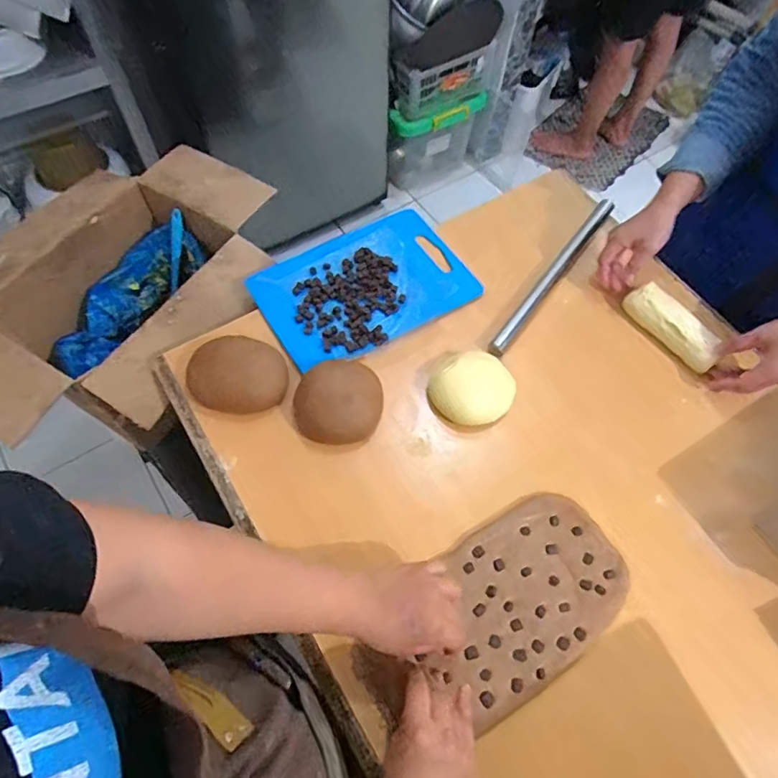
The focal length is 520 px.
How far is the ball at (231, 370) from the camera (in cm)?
65.7
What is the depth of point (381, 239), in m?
0.749
